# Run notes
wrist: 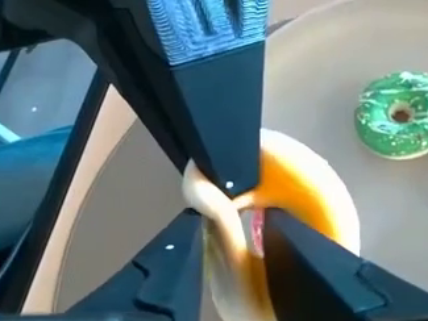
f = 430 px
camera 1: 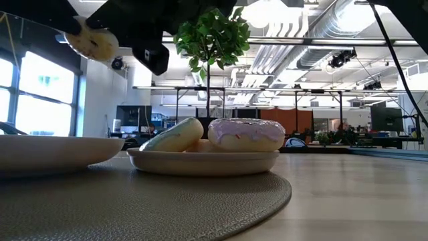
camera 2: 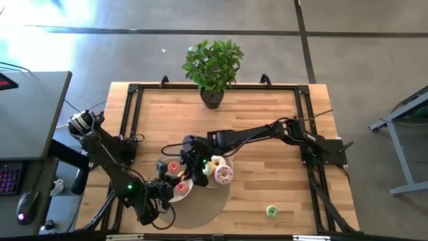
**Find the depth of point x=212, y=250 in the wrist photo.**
Estimated at 112 mm.

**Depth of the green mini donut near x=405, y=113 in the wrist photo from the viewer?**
About 237 mm.

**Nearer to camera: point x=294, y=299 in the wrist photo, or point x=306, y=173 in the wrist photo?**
Point x=294, y=299 in the wrist photo is closest.

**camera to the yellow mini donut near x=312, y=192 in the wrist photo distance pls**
That's 109 mm.

